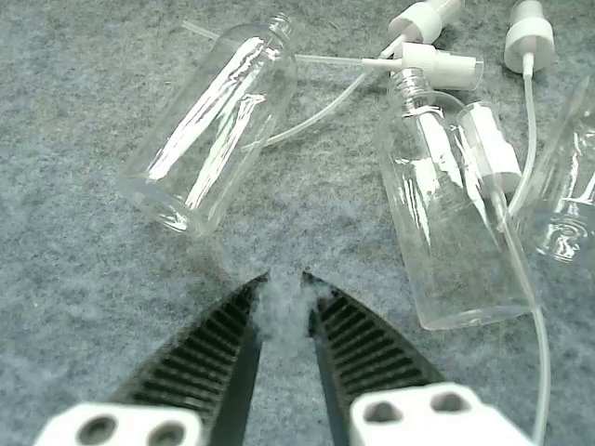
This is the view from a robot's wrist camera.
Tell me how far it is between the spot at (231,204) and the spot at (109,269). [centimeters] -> Approximately 5.7cm.
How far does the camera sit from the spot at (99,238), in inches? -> The camera is 7.1in from the spot at (99,238).
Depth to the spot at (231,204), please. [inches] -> Around 7.4in.
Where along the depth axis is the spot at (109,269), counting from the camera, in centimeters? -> 17.4cm or so.
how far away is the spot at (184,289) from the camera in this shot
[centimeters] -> 17.1cm or so.
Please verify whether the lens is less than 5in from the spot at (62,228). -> nope
